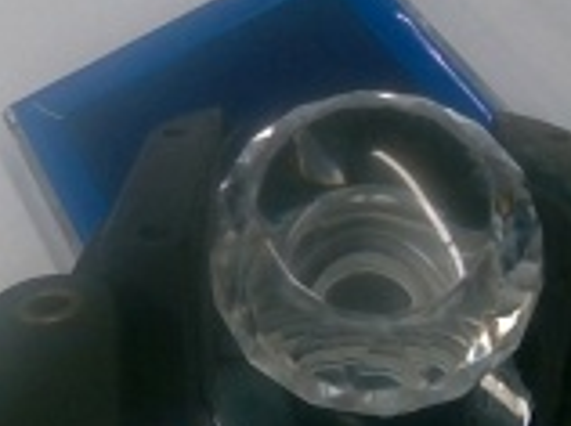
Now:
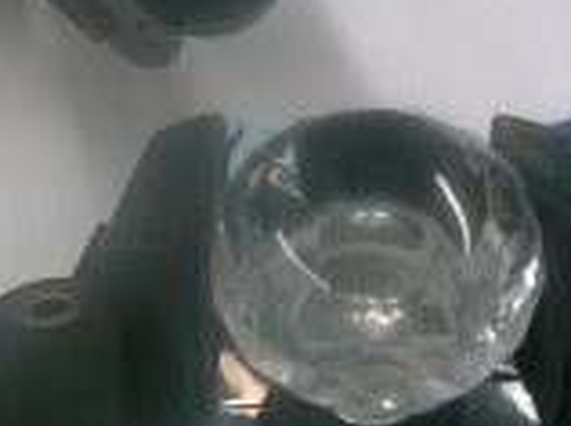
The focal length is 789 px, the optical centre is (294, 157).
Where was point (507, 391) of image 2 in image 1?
moved
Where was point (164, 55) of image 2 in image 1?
moved
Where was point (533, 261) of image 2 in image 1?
moved
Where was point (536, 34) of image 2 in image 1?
out of view
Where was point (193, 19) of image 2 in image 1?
moved
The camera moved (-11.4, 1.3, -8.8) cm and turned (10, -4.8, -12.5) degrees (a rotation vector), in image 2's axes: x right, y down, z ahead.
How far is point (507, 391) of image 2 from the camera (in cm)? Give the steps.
In image 1: it moved, so can't triangulate
Estimated depth ~ 8.9 cm
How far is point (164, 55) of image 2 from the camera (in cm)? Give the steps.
In image 1: it moved, so can't triangulate
Estimated depth ~ 22.0 cm
